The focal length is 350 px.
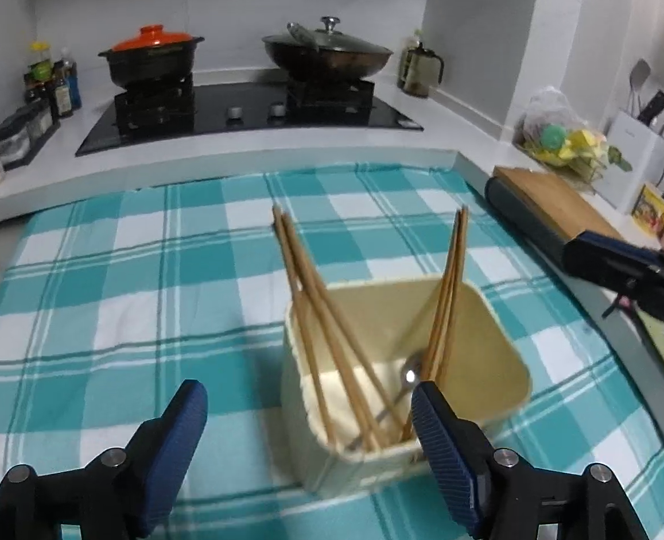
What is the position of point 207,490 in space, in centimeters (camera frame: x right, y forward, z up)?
(-10.0, 23.6, -17.9)

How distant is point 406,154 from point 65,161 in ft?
2.207

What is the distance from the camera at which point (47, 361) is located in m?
0.286

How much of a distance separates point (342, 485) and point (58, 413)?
27.8cm

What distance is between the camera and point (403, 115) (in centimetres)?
81.4

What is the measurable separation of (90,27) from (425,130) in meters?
0.982

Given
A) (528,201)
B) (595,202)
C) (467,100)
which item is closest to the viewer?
(528,201)

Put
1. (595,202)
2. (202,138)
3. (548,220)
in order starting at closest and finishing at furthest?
(548,220) < (202,138) < (595,202)

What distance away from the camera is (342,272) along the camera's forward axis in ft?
1.467

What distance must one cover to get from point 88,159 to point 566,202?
0.899m

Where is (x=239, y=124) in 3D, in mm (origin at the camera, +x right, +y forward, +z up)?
(-177, 643, 289)

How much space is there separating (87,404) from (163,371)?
88 mm

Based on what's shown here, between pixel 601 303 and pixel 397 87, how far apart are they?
0.997 meters

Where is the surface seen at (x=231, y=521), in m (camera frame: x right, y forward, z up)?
(-0.076, 0.220, -0.198)

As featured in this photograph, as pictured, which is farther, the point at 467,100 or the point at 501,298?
the point at 467,100

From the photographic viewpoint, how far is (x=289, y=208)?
21.27 inches

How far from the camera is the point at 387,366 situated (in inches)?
13.14

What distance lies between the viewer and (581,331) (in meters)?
0.429

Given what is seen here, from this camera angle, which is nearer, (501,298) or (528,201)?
(501,298)

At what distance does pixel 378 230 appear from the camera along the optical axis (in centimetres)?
52.9

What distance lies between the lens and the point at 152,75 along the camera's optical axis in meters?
0.611

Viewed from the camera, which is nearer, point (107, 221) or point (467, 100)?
point (107, 221)

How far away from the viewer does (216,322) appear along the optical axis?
365mm
